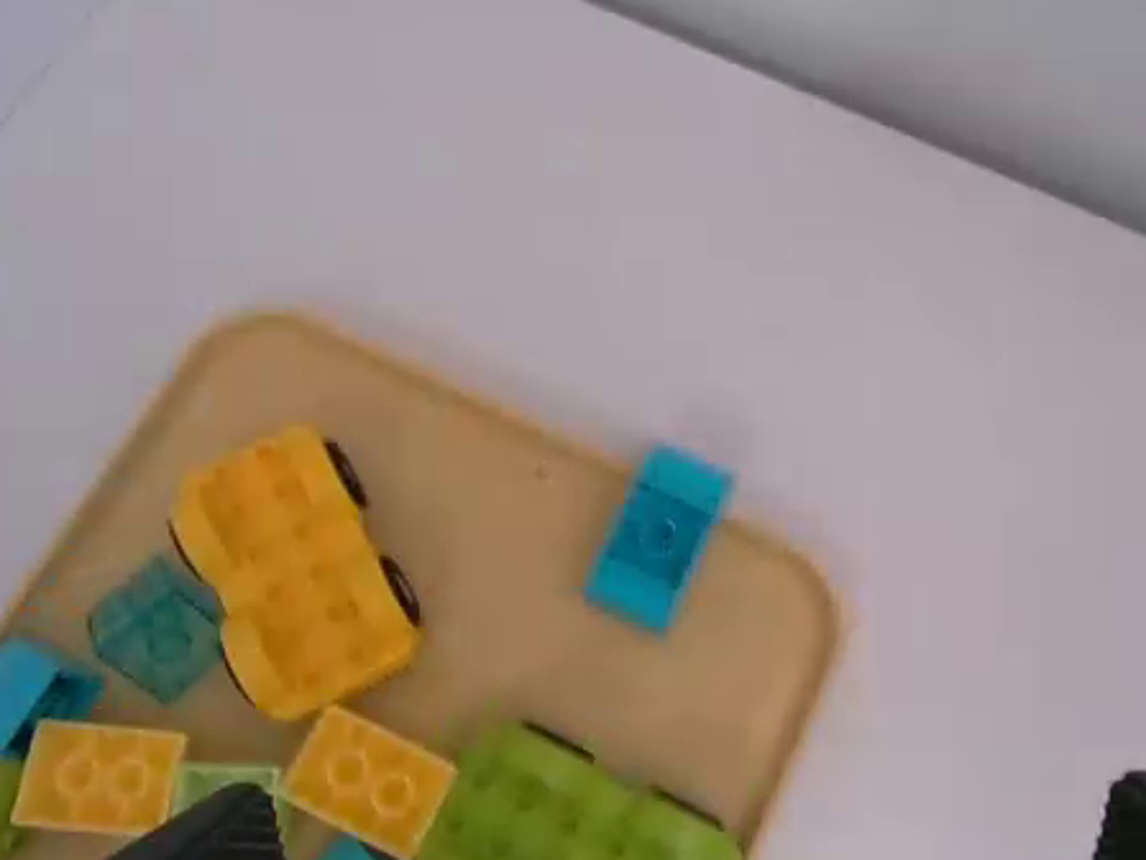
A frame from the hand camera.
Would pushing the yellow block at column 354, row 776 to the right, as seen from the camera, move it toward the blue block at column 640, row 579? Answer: yes
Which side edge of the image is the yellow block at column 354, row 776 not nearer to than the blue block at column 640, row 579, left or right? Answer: right
